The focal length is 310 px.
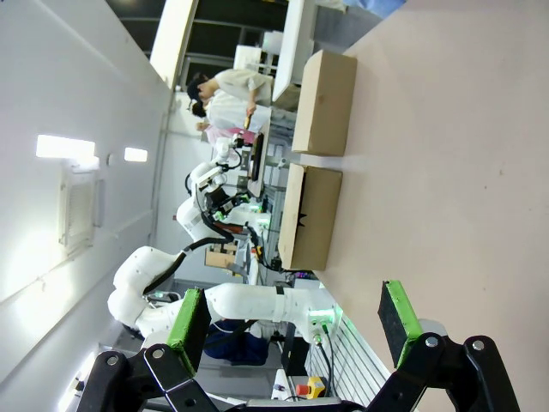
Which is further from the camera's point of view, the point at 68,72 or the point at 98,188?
the point at 98,188

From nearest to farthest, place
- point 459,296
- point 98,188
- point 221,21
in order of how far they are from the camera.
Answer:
point 459,296
point 98,188
point 221,21

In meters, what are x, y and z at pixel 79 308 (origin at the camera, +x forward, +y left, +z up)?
(2.837, 2.127, -1.052)

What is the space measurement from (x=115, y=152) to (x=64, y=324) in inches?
85.90

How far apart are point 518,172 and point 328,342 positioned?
82.1cm

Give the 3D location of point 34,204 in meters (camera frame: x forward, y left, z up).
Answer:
(1.955, 1.888, 0.056)

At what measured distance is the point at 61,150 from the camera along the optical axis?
89.85 inches

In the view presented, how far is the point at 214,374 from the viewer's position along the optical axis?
10.358ft

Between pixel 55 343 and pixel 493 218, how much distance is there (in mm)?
3276

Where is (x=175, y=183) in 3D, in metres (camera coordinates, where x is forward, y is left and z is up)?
(5.763, 1.896, 0.545)

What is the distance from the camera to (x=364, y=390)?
683mm

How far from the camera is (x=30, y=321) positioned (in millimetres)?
1846

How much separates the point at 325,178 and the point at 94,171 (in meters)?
3.175

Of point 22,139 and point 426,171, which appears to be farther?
point 22,139

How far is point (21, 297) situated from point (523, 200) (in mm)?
2716

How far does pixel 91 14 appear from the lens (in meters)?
2.138

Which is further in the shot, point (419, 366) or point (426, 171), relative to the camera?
point (426, 171)

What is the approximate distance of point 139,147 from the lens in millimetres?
4541

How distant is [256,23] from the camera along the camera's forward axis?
518.0 cm

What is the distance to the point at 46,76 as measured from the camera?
1797mm

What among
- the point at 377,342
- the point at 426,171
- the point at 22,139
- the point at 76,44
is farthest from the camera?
the point at 76,44

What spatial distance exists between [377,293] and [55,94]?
270.6cm

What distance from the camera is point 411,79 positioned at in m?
0.436
